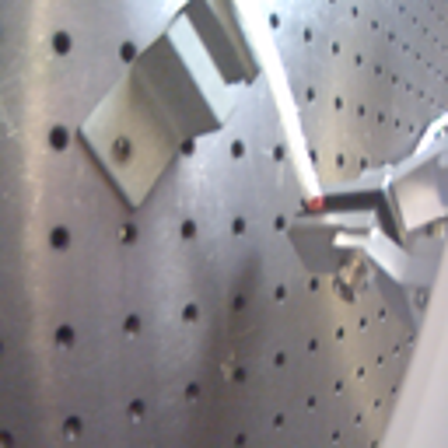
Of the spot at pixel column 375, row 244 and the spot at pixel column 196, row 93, the spot at pixel column 196, row 93 is lower.
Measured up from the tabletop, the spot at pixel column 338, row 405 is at 0.0 cm.
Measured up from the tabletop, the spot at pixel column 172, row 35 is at 2.8 cm.
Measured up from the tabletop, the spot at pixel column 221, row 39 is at 2.3 cm.
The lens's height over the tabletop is 11.9 cm.
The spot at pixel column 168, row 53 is 2.3 cm above the tabletop.
